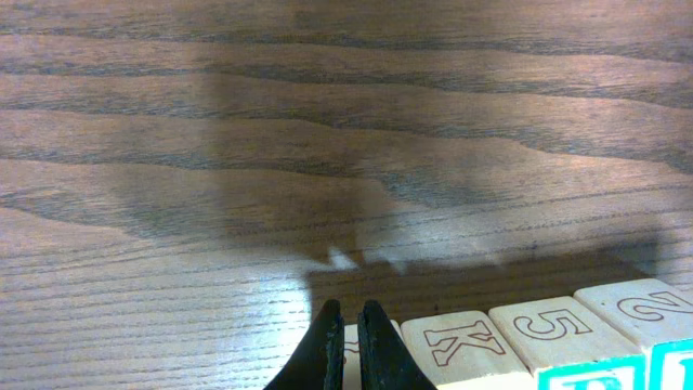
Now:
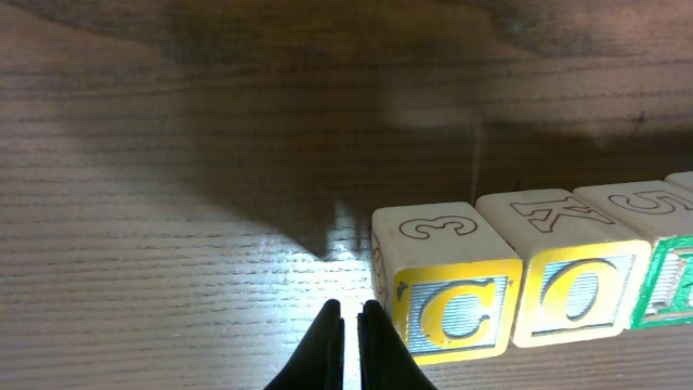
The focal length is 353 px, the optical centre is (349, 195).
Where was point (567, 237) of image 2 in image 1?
[457, 372]
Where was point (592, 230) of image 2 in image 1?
[482, 362]
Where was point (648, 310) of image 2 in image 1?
out of view
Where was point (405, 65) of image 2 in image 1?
[319, 224]
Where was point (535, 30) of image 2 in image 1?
[422, 189]
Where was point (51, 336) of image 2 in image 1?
out of view
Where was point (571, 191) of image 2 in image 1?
[486, 312]
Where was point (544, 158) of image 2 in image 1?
[455, 285]
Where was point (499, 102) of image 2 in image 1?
[404, 244]
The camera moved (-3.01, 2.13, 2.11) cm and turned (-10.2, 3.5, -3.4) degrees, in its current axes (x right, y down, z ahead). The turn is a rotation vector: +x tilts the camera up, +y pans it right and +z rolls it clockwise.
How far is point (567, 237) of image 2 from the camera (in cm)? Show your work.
In image 1: (457, 372)
Lens distortion: small
Without the rotation = (457, 372) rotated by (10.2, -3.5, 3.4) degrees = (419, 302)
Disparity in x = 419 - 567 = -148 px
Pixels from centre = 419 - 349 = 70 px
Depth = (focal length · move right - pixels from centre · move ahead) / disparity = (353 · (-3.01) - 70 · 2.11) / (-148) = (-1062.53 - 147.7) / (-148) = -1210.23 / (-148) = 8.2 cm
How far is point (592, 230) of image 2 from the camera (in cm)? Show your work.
In image 1: (482, 362)
Lens distortion: small
Without the rotation = (482, 362) rotated by (10.2, -3.5, 3.4) degrees = (443, 294)
Disparity in x = 443 - 592 = -149 px
Pixels from centre = 443 - 349 = 94 px
Depth = (focal length · move right - pixels from centre · move ahead) / disparity = (353 · (-3.01) - 94 · 2.11) / (-149) = (-1062.53 - 198.34) / (-149) = -1260.87 / (-149) = 8.5 cm
